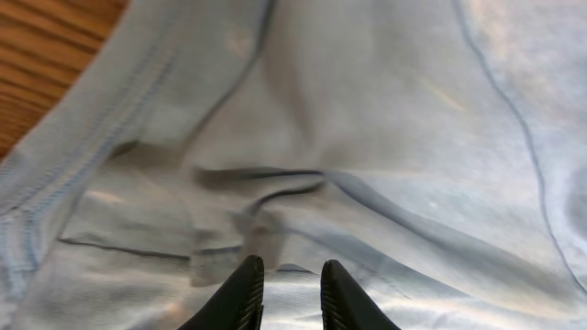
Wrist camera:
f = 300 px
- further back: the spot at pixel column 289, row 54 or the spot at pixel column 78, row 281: the spot at pixel column 78, row 281
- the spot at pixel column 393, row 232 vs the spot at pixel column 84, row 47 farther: the spot at pixel column 393, row 232
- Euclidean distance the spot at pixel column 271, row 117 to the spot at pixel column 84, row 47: 71 mm
